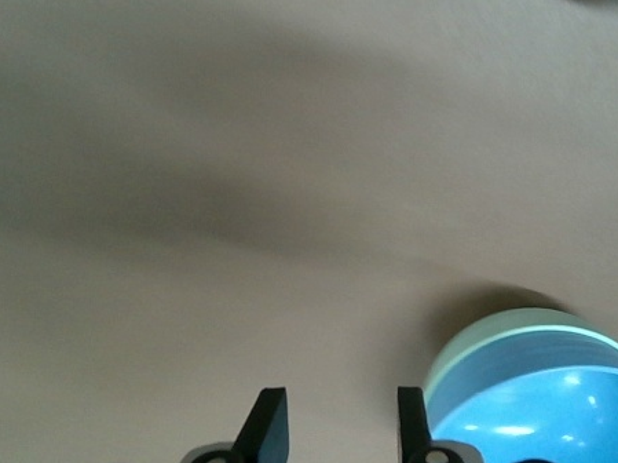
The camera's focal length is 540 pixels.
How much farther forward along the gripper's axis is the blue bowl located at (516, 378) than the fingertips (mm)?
That'd be 76 mm.
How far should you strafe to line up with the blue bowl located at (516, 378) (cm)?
7.4 cm to the right, more or less.
